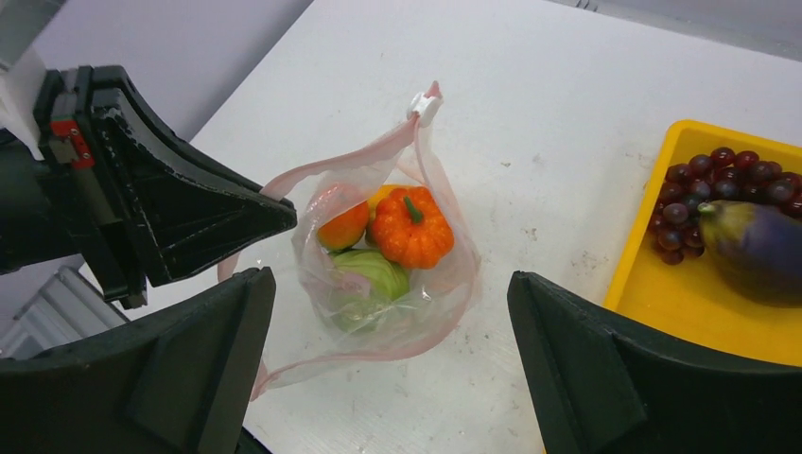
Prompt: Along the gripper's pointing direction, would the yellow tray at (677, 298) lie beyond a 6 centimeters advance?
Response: yes

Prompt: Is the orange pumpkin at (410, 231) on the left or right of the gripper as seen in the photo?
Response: Right, no doubt.

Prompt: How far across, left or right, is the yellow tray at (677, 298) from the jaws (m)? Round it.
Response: It's 0.28 meters right.

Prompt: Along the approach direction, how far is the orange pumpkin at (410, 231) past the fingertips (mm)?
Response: 159 millimeters or so.

